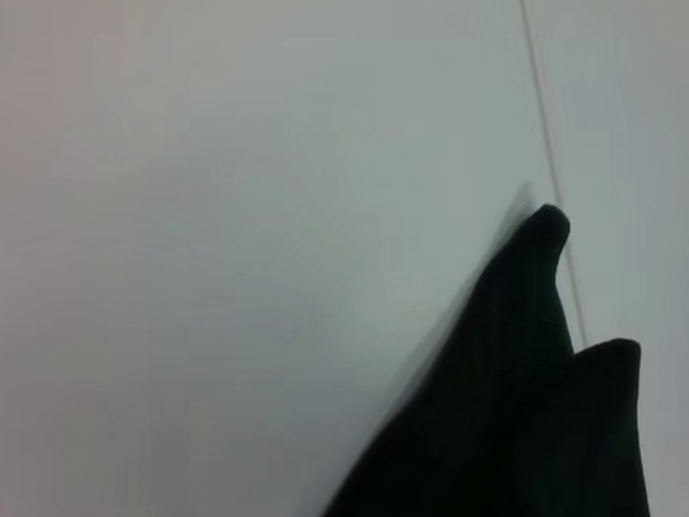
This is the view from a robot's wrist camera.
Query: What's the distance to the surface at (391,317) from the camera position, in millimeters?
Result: 215 mm
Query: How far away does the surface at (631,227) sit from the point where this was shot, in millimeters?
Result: 411 mm
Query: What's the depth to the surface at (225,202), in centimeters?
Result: 16.4 cm
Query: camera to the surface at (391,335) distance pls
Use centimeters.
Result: 21.5 cm
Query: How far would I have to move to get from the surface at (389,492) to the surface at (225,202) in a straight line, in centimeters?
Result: 8.2 cm
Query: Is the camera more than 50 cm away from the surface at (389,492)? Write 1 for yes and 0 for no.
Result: 0
